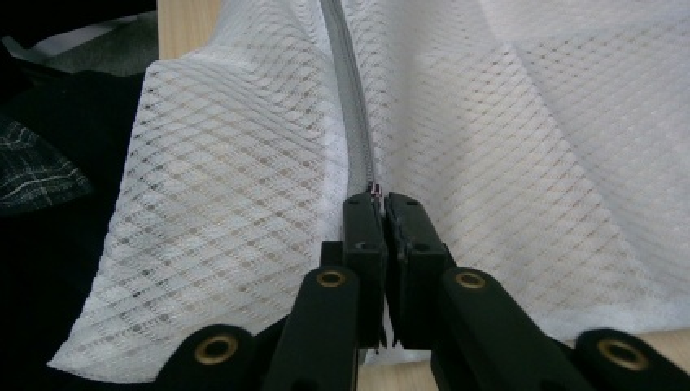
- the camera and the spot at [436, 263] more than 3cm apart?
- yes
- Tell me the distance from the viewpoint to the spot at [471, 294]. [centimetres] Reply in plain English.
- Close to 6.4cm.
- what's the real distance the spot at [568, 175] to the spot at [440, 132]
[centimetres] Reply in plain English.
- Roughly 6.0cm in a straight line.
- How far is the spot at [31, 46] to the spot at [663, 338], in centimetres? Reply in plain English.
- Roughly 158.5cm in a straight line.
